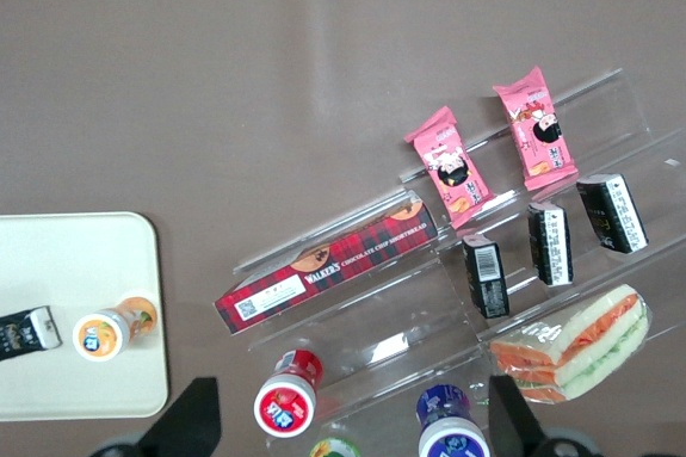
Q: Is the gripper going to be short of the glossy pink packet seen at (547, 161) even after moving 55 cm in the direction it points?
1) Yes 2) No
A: 2
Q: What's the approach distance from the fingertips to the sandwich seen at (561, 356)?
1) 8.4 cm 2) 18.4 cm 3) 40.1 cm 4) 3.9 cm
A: 2
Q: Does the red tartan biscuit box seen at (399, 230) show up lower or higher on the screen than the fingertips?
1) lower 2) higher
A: 2
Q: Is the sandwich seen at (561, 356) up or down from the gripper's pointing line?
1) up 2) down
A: 2
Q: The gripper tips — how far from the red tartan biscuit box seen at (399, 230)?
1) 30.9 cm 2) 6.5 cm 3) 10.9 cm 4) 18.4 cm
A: 1
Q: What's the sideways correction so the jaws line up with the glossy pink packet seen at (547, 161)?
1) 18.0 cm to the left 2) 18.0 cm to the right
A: 2
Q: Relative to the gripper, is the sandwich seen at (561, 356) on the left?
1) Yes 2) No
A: 2
